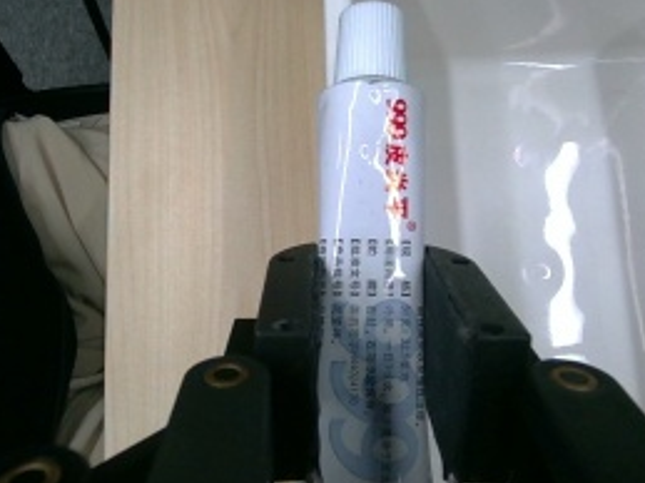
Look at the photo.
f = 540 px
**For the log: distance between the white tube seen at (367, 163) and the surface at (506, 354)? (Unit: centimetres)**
3.5 centimetres.

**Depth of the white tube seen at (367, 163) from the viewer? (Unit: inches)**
3.3 inches.

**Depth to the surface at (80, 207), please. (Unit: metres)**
0.357 metres.

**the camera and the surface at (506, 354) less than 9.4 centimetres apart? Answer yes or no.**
Yes.

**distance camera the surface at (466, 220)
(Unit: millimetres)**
263 millimetres.

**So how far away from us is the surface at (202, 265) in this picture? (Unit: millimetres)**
267 millimetres.

